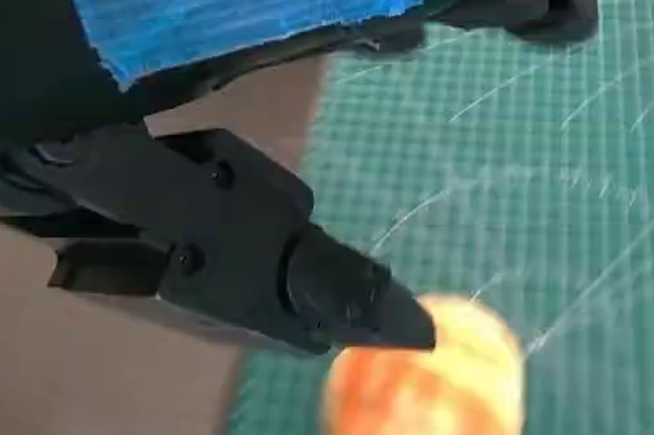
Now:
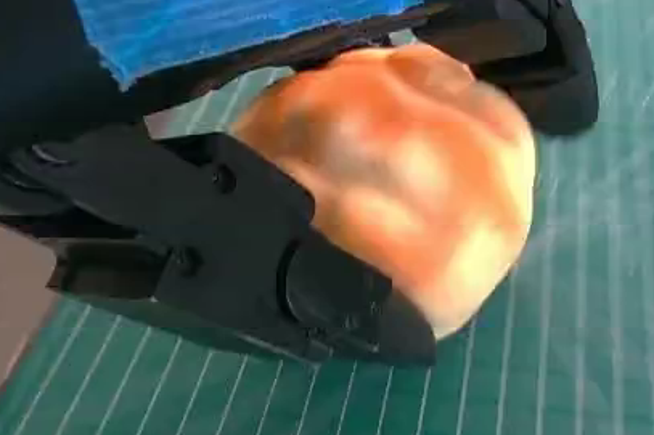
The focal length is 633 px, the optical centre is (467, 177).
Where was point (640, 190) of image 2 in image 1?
[625, 284]
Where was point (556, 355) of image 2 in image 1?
[570, 414]
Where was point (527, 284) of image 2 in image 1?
[550, 364]
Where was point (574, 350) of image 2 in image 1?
[581, 410]
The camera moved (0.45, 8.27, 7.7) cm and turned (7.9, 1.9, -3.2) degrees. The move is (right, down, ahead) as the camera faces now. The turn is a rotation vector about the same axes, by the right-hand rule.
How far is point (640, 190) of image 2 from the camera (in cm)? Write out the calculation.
Match in image 1: (625, 284)
Lens distortion: small
With the camera's turn undone = (625, 284) rotated by (-7.9, -1.9, 3.2) degrees = (599, 384)
Disparity in y = 384 - 190 = 194 px
Pixels from centre = 384 - 177 = 207 px
Depth = (focal length × move down - pixels from centre × move ahead) / disparity = (633 × 8.27 - 207 × 7.7) / 194 = (5234.91 - 1593.9) / 194 = 3641.01 / 194 = 18.8 cm
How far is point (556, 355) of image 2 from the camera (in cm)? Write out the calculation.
Match in image 1: (570, 414)
Lens distortion: small
With the camera's turn undone = (570, 414) rotated by (-7.9, -1.9, 3.2) degrees = (538, 523)
Disparity in y = 523 - 355 = 168 px
Pixels from centre = 523 - 177 = 346 px
Depth = (focal length × move down - pixels from centre × move ahead) / disparity = (633 × 8.27 - 346 × 7.7) / 168 = (5234.91 - 2664.2) / 168 = 2570.71 / 168 = 15.3 cm
